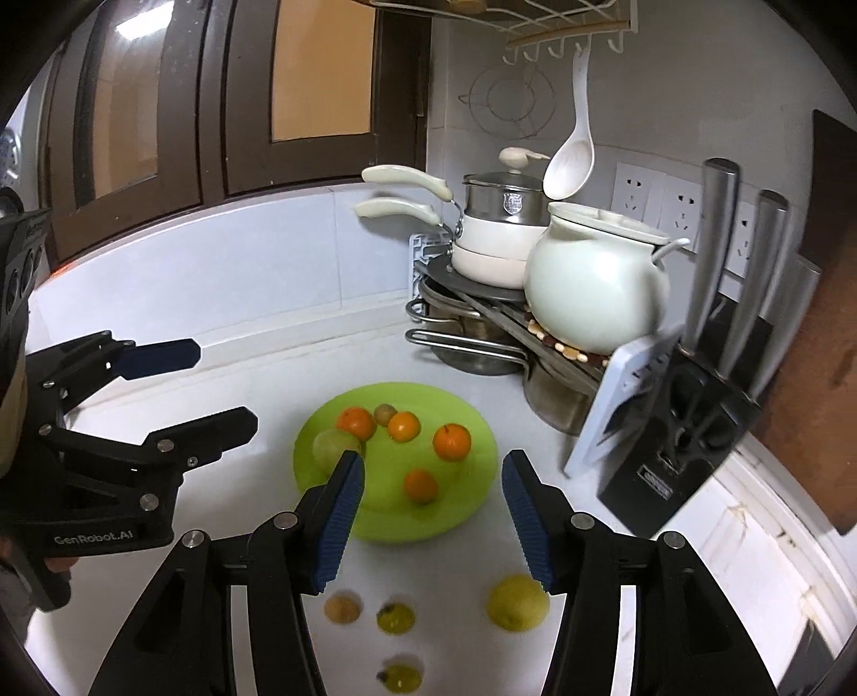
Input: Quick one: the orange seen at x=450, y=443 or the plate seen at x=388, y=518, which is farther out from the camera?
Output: the orange
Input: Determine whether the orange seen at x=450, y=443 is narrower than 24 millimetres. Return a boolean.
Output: false
